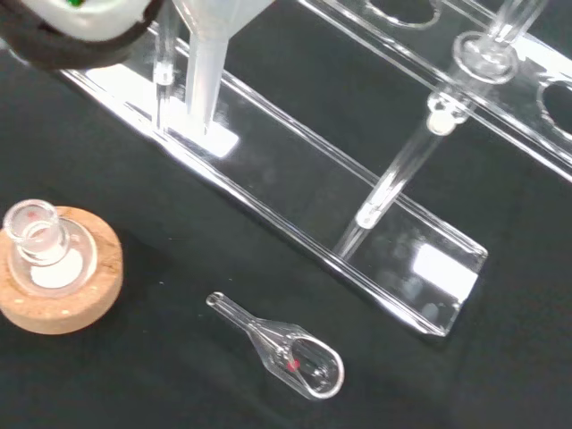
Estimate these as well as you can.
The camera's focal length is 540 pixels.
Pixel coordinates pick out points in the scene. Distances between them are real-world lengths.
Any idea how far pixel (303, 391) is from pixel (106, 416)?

12.4 cm

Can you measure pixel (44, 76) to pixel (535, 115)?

36.5 cm

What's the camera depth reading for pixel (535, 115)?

28.1 cm

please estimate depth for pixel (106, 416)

33.0 cm

